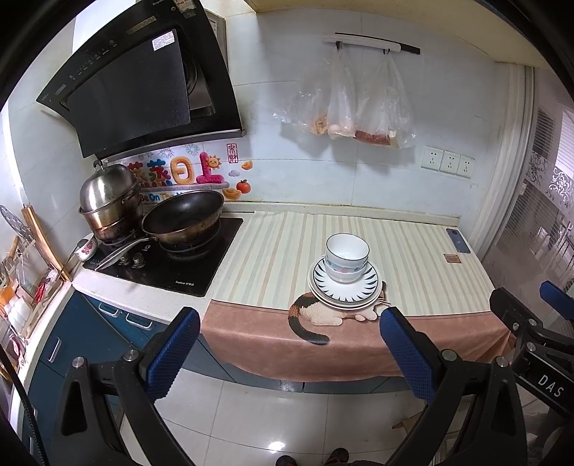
Does the small white bowl near [345, 250] have a width smaller than 63 mm?
(A) No (B) Yes
(A) No

The small white bowl near [345, 250] stays put; if you carried the wok there, would you move it right or left across the image?
(A) right (B) left
(A) right

Taking the phone as reference, does the small white bowl near [345, 250] lie to the right or left of it in the picture?
(A) right (B) left
(B) left

Which way across the photo must the small white bowl near [345, 250] be dragged so that it reaches the small brown card? Choose right or left.
(A) left (B) right
(B) right

